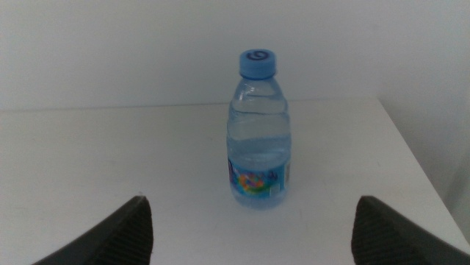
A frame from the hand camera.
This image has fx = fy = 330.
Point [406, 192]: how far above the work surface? Its height is 0.0 centimeters.
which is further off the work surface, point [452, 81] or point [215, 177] It's point [452, 81].
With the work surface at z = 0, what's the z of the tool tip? I'd estimate 18.5 centimeters.
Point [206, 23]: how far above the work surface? It's 14.2 centimeters up.
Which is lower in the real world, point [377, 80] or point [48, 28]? It's point [377, 80].
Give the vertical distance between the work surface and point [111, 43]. Its height is 11.7 centimeters.
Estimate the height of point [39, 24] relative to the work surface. Its height is 15.1 centimeters.
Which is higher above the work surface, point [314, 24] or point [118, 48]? It's point [314, 24].
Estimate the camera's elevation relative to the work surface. It's 27.7 centimeters up.
